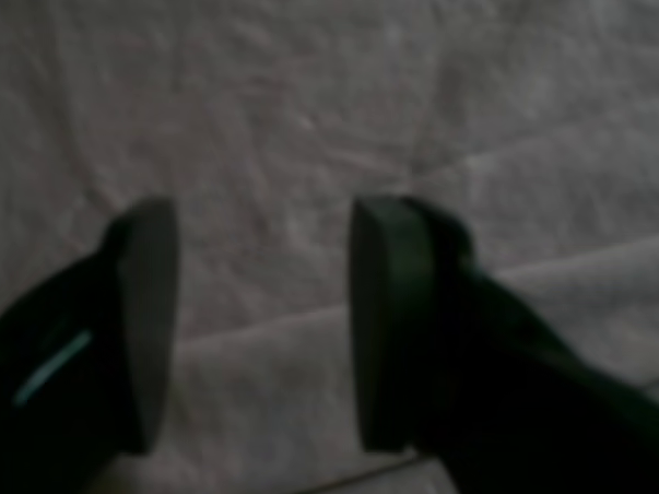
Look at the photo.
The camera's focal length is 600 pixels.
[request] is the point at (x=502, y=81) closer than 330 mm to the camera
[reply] yes
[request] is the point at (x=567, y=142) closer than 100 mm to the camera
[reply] no
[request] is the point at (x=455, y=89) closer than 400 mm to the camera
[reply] yes
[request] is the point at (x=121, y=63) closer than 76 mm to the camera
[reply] no
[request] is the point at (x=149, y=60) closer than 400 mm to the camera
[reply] yes
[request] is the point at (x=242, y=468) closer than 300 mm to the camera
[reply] yes
